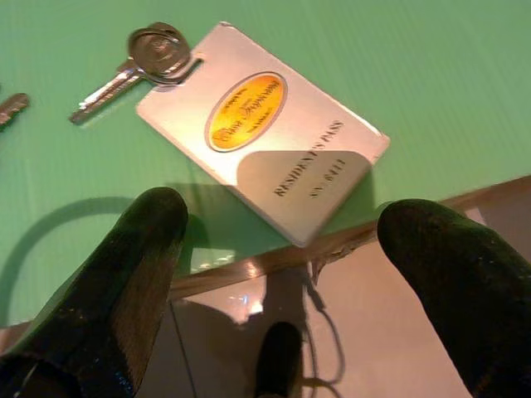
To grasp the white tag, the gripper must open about 2.1 inches.
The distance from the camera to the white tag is 5.0 inches.
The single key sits 5.2 inches from the camera.
